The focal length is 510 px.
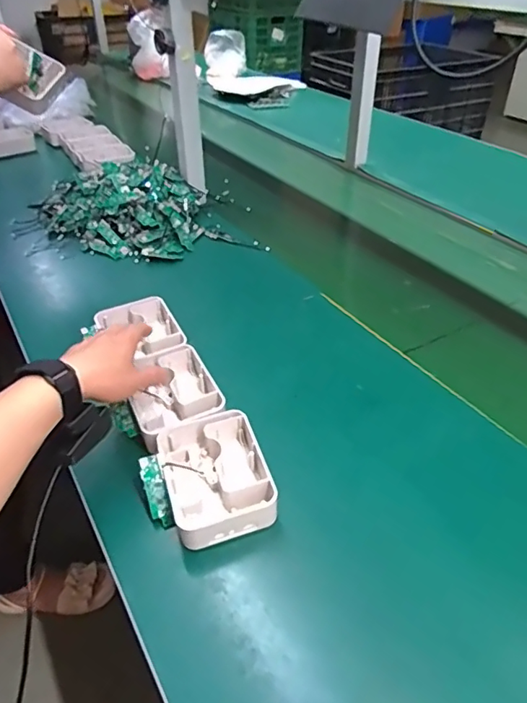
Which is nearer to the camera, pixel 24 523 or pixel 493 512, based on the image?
pixel 493 512

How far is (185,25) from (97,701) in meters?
1.426

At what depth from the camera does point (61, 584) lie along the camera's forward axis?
3.809ft

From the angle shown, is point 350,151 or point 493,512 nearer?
point 493,512

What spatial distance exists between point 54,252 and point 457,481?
78.5 centimetres

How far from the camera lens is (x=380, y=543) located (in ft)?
2.004

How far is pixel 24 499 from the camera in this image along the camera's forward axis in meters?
1.099

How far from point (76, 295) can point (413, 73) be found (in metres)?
1.593

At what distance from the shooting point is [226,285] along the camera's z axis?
35.28 inches

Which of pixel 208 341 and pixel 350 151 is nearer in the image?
pixel 208 341

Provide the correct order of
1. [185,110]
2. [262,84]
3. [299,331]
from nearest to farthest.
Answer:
[299,331] < [185,110] < [262,84]

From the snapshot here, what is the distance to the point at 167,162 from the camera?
104.2cm

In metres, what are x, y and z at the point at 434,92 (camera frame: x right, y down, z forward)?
(0.645, -0.978, 1.946)

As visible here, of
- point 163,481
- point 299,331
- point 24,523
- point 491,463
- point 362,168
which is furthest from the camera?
point 362,168

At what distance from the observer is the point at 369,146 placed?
126.8 cm

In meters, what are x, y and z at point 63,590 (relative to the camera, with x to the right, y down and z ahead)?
(-0.436, 0.521, 1.121)

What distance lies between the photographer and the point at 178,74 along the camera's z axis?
91.5 centimetres

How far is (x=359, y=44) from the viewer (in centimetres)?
110.4

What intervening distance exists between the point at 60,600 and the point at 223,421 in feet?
2.673

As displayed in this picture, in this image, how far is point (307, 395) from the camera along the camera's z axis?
77.2 cm

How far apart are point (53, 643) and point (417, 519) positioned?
1.005 meters

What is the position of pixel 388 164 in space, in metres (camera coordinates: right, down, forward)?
(0.302, -0.452, 1.242)

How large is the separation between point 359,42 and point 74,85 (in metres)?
0.869
